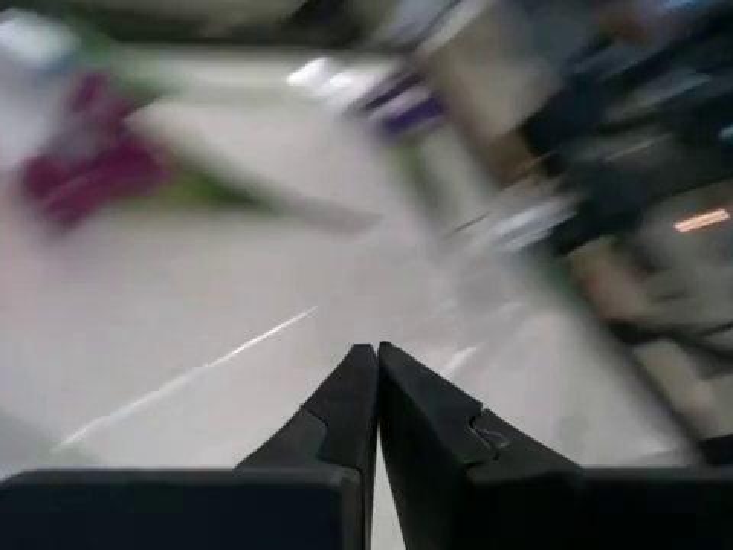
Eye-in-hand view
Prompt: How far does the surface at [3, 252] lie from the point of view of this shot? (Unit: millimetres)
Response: 265 millimetres from the camera.

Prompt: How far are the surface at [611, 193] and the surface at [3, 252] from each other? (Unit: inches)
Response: roughly 26.9 inches

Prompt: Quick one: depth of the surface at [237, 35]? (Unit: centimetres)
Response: 49.6 centimetres.

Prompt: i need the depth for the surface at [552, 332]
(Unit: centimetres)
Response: The camera is 62.4 centimetres from the surface at [552, 332].

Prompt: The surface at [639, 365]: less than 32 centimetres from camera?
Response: No

